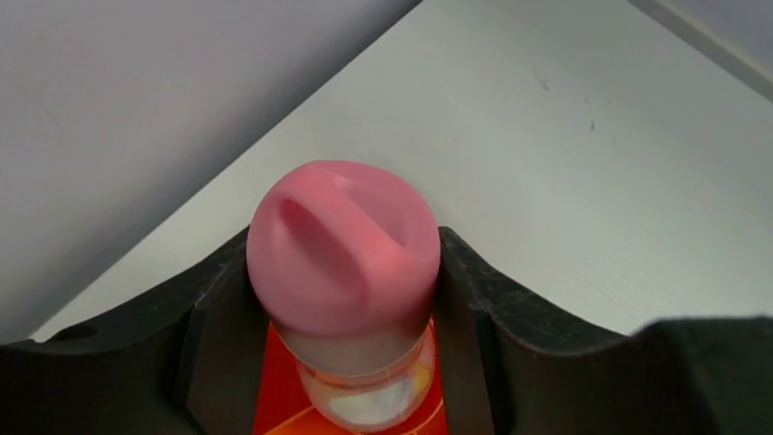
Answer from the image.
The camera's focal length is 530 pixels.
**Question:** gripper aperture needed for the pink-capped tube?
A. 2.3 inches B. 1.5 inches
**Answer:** B

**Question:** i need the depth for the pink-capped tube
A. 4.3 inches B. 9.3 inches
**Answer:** A

